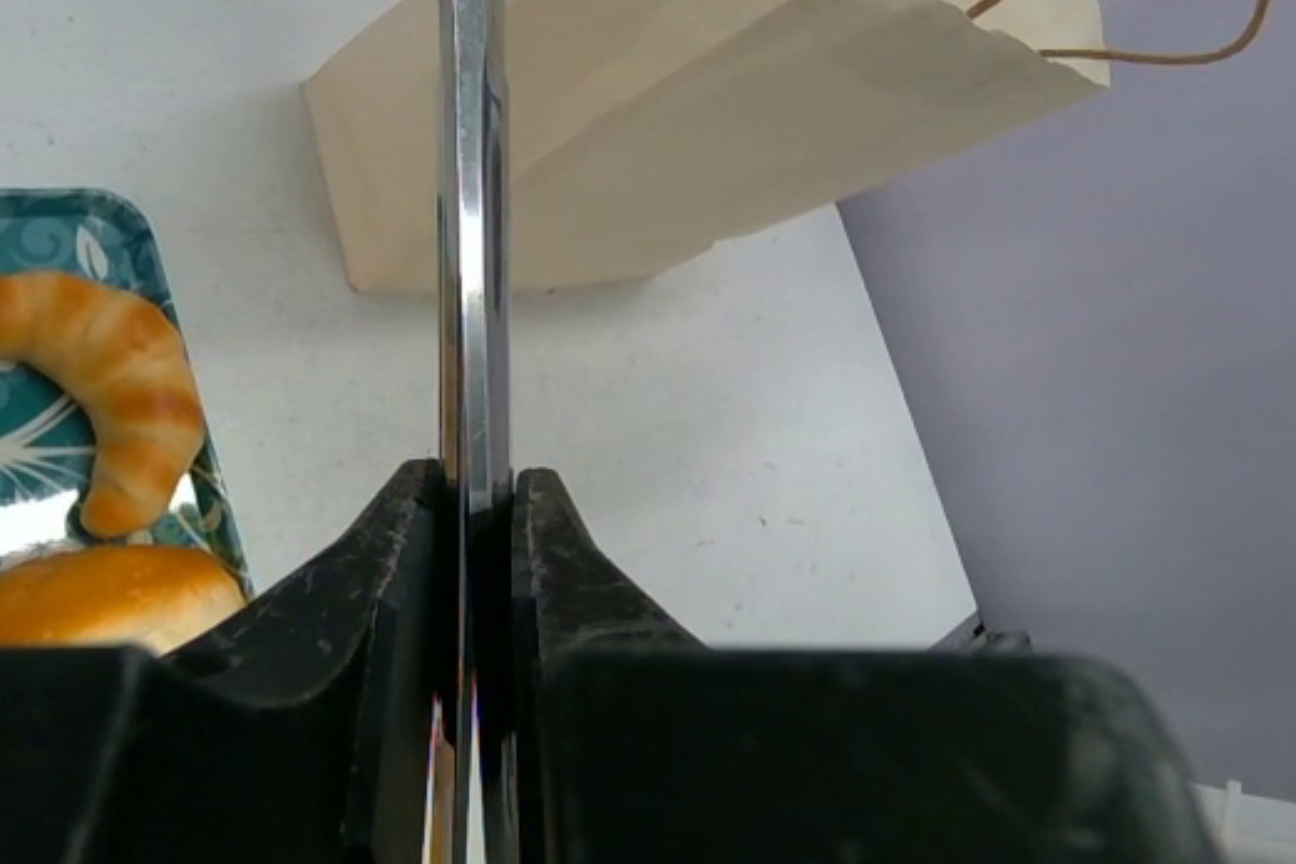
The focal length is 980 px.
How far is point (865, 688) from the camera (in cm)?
3.3
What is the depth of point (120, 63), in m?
0.47
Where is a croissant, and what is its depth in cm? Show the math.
Position in the image: (103, 343)
Opposite edges: (9, 275), (176, 485)
Size in the image = sqrt((176 - 9)**2 + (485 - 275)**2) = 268 px
Physical size ~ 10.4 cm
Depth = focal length * physical size / size in the image = 980 * 10.4 / 268 = 38.0 cm
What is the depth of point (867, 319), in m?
0.89
